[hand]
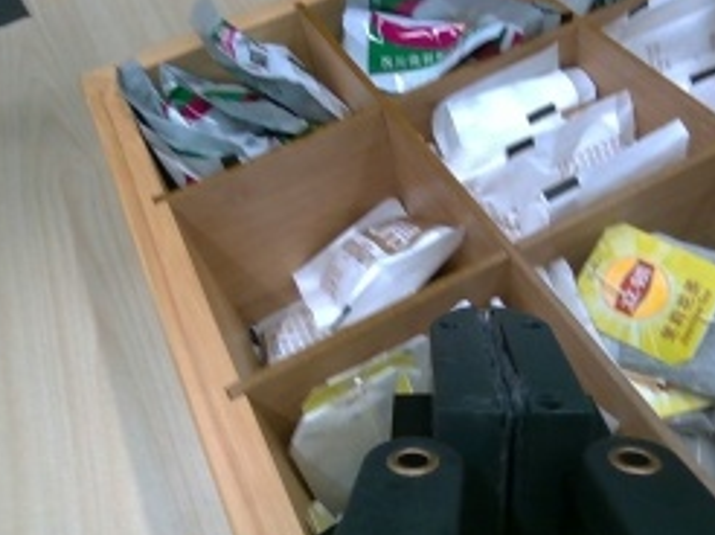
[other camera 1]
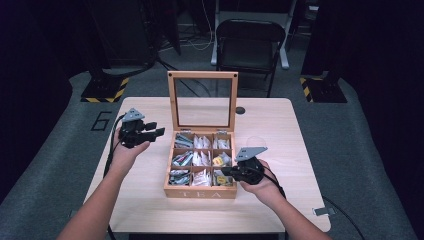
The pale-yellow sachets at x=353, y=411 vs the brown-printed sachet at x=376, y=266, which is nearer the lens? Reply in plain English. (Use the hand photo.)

Comparing the pale-yellow sachets at x=353, y=411 with the brown-printed sachet at x=376, y=266, the nearer to the camera is the pale-yellow sachets.

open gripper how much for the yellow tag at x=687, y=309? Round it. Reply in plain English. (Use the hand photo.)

A gripper closing on the yellow tag at x=687, y=309 needs an opening of about 3cm.

